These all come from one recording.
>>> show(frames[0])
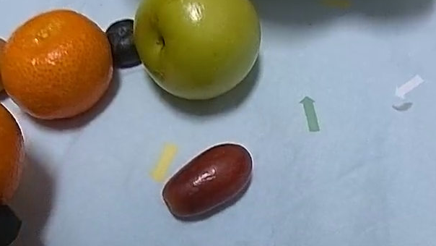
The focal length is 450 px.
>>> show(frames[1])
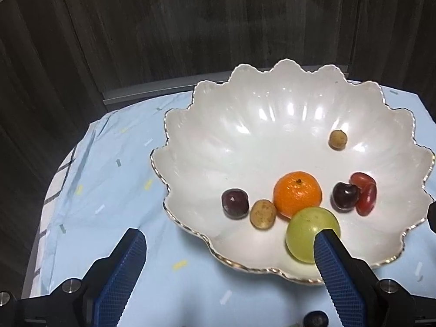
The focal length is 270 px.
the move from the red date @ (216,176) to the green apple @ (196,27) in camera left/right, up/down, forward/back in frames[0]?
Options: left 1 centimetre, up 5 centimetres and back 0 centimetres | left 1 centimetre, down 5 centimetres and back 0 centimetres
left 1 centimetre, up 5 centimetres and back 0 centimetres
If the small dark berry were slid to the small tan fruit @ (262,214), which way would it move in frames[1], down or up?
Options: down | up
up
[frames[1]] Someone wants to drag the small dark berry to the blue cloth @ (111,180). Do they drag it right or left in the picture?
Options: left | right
left
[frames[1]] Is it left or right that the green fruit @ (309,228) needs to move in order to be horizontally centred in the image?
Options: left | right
left
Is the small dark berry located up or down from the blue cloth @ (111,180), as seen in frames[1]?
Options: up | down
down
